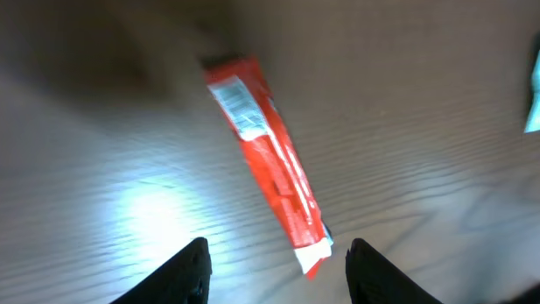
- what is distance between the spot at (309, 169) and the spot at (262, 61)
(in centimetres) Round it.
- Approximately 7 centimetres.
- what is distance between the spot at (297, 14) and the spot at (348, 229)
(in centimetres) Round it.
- Approximately 16 centimetres.
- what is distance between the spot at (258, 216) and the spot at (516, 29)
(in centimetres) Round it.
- Approximately 26 centimetres.
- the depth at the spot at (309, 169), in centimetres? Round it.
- Estimated at 19 centimetres.
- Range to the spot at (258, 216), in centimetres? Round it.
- Looks like 18 centimetres.
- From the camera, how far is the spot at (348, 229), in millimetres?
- 218 millimetres from the camera.
